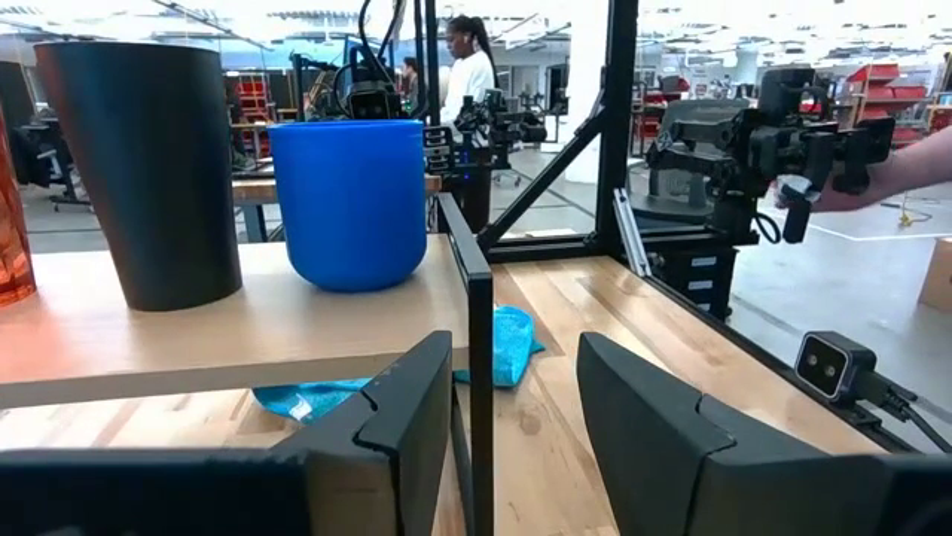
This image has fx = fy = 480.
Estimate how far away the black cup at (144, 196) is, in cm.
22.9
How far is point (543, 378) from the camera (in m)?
0.458
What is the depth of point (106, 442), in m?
0.374
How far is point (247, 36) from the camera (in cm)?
466.9
